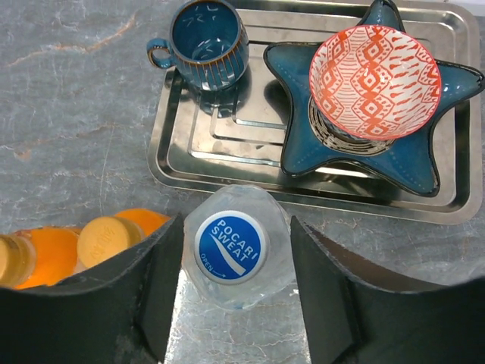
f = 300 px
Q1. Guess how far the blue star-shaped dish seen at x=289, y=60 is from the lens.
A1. 31 centimeters

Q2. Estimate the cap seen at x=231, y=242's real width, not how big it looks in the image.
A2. 3 centimeters

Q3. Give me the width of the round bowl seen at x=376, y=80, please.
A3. 12 centimeters

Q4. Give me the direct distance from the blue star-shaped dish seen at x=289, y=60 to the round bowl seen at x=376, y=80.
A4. 10 centimeters

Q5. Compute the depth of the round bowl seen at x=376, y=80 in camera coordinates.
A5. 31 centimeters

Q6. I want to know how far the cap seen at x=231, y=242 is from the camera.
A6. 12 centimeters

